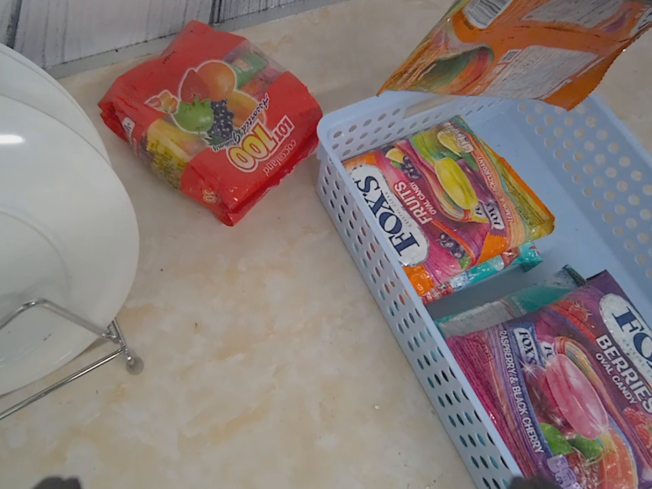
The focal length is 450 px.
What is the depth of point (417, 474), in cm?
34.1
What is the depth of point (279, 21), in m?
0.51
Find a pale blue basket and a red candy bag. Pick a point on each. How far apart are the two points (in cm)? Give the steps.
Pale blue basket: pixel (632, 229), depth: about 40.2 cm
Red candy bag: pixel (213, 113), depth: about 39.1 cm
Difference across the image: about 38.0 cm
Depth difference = 40.2 - 39.1 = 1.1 cm
Straight-line distance = sqrt(difference across the image^2 + depth difference^2) = sqrt(38.0^2 + 1.1^2) = 38.0 cm
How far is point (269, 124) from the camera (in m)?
0.40
